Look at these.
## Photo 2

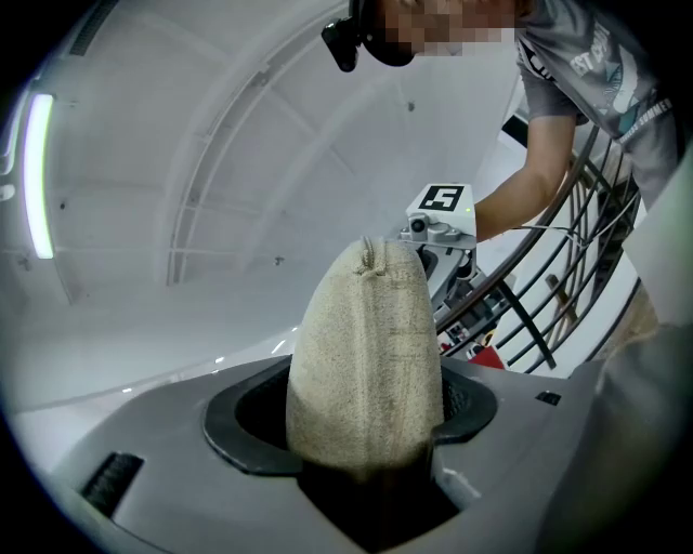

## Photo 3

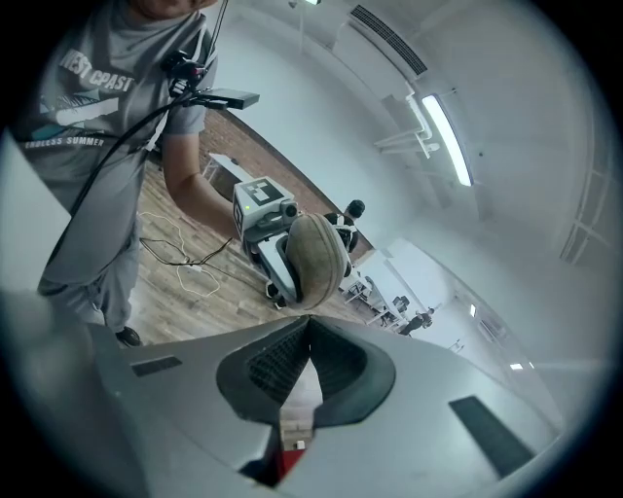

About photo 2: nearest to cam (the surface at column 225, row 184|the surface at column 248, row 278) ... the surface at column 225, row 184
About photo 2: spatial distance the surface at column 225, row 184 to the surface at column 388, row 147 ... 3.50 meters
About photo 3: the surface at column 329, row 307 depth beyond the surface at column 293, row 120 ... 0.80 meters
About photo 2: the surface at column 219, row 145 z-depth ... 1.33 meters
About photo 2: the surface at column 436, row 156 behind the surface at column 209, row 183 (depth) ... 2.60 meters
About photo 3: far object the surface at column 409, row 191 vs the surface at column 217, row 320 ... the surface at column 409, row 191
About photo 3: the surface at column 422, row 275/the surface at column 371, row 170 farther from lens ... the surface at column 422, row 275
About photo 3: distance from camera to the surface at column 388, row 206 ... 3.30 meters
